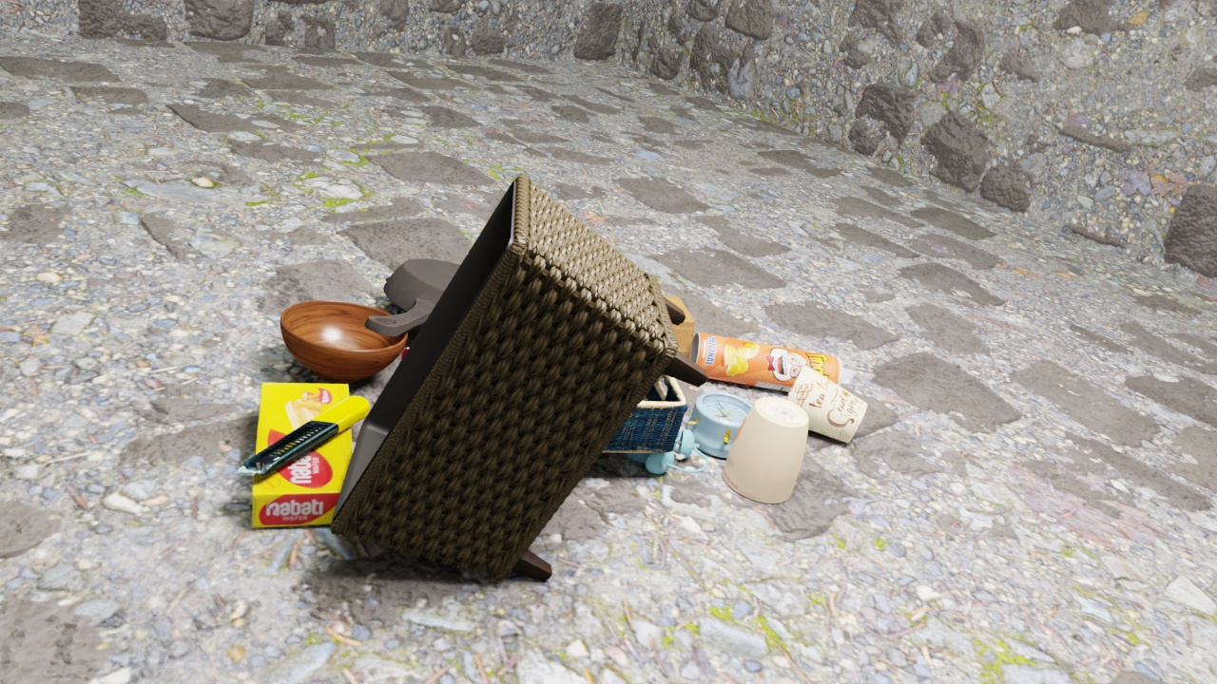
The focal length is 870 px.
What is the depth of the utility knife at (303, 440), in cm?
86.0
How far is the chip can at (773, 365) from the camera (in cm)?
125.5
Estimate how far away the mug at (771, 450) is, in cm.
103.0
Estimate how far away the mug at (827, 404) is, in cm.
118.8
